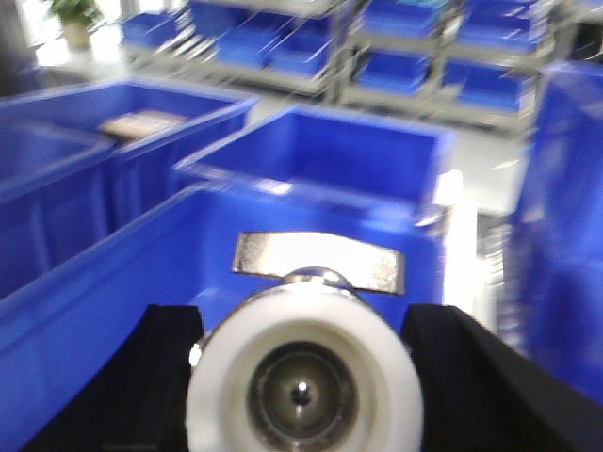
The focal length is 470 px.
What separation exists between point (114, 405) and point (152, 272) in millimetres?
432

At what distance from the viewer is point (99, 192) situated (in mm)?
626

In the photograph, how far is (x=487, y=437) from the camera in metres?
0.078

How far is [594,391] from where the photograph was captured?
429 millimetres

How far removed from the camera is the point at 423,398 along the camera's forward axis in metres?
0.097

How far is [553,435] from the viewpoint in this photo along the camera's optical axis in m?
0.067

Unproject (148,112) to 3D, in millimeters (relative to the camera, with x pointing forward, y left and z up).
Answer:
(996, 326, 211)

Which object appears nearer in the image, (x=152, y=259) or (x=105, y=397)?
(x=105, y=397)

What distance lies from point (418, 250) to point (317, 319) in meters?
0.411

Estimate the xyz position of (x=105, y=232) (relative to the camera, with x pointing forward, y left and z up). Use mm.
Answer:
(653, 272, -29)

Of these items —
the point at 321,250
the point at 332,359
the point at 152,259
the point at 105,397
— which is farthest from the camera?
the point at 152,259

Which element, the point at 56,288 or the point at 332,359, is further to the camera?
the point at 56,288

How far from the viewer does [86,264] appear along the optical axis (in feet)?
1.330

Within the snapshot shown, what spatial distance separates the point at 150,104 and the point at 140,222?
1.969 ft

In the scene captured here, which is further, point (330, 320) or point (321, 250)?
point (321, 250)

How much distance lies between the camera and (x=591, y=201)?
49.2 cm

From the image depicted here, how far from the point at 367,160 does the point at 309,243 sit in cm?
78.5

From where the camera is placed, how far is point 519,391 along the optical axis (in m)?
0.078

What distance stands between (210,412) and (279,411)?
0.049 ft

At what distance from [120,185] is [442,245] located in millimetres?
441

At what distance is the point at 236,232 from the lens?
0.564 metres

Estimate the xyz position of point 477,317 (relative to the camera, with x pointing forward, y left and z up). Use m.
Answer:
(0.643, -0.242, -0.146)

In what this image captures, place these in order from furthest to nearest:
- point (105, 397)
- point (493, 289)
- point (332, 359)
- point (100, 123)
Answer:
point (100, 123), point (493, 289), point (332, 359), point (105, 397)
